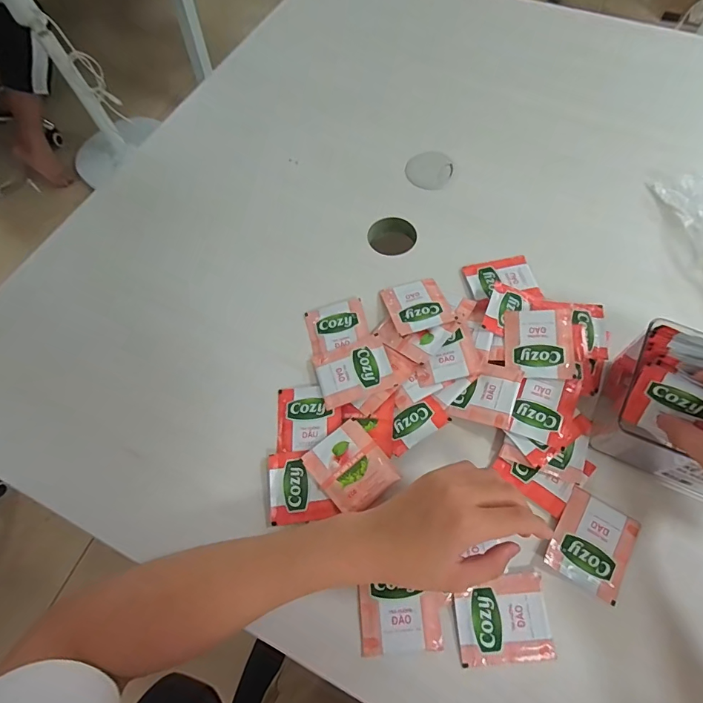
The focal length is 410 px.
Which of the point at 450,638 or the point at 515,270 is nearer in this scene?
the point at 450,638

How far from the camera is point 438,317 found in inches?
17.41

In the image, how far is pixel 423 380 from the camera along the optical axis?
414 mm

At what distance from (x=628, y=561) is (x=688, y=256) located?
1.183 ft

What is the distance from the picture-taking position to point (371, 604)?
0.34m

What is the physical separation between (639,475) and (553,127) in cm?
47.7

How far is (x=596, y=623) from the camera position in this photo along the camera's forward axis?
0.32m

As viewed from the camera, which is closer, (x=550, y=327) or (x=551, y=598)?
(x=551, y=598)

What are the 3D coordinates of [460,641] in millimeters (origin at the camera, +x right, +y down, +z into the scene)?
(90, 237, 318)

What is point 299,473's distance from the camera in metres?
0.39

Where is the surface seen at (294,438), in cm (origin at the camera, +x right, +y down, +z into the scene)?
(-5.4, 8.8, 40.7)

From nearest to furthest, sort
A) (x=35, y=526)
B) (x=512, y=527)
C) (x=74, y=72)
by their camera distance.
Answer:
(x=512, y=527) < (x=35, y=526) < (x=74, y=72)

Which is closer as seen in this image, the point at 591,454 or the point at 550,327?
the point at 591,454

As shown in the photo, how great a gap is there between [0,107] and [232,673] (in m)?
2.10

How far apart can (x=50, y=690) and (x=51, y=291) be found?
0.48 metres

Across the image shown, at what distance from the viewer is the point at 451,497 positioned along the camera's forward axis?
294 millimetres

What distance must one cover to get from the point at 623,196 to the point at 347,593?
56.9 centimetres

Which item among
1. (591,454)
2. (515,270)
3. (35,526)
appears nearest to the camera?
(591,454)

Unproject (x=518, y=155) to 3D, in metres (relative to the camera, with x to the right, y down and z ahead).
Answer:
(0.229, -0.263, 0.570)

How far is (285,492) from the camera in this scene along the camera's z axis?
380mm

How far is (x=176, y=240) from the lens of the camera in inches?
21.58

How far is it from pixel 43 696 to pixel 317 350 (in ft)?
1.10

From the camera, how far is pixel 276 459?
1.305 feet
